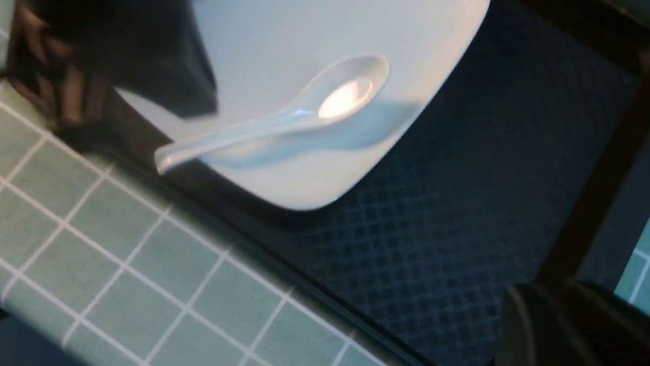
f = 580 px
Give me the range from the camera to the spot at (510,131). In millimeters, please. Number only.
408
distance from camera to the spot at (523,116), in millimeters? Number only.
412
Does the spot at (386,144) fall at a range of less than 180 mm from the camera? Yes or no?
No
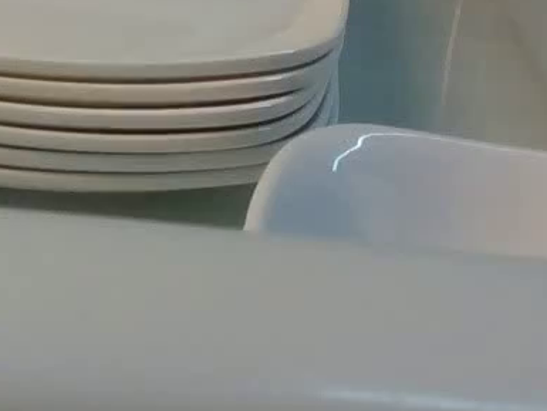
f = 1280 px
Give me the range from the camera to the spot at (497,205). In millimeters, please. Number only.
316
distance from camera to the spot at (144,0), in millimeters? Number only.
416
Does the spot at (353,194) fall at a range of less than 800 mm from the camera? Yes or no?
Yes
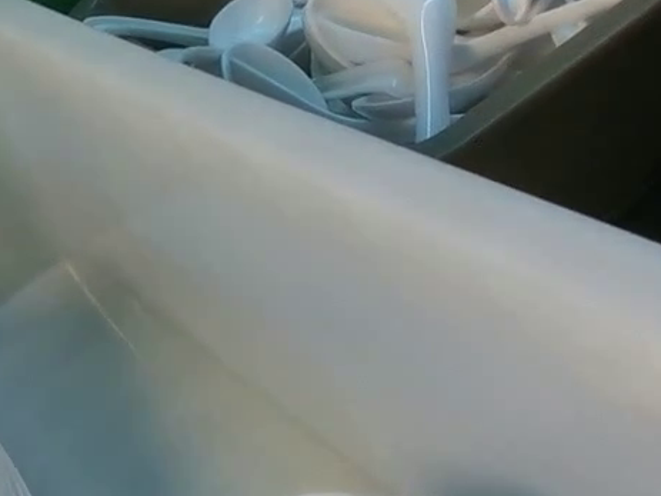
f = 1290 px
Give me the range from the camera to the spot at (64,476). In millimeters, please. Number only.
515
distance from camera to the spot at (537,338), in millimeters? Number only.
293
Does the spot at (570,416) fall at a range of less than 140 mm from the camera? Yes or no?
No
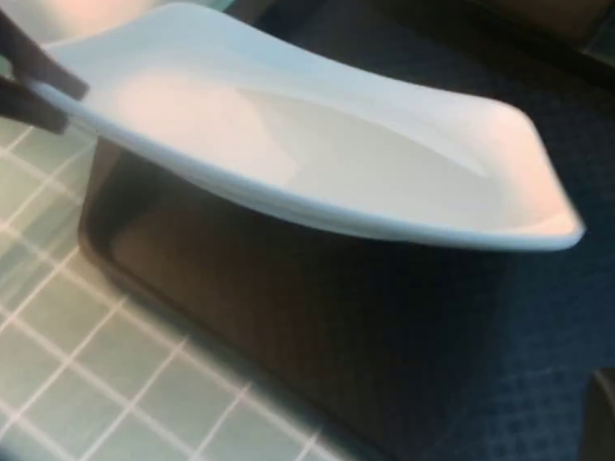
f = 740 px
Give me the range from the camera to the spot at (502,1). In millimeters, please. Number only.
508
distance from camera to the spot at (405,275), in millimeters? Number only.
438
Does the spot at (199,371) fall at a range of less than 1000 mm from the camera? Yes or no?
Yes
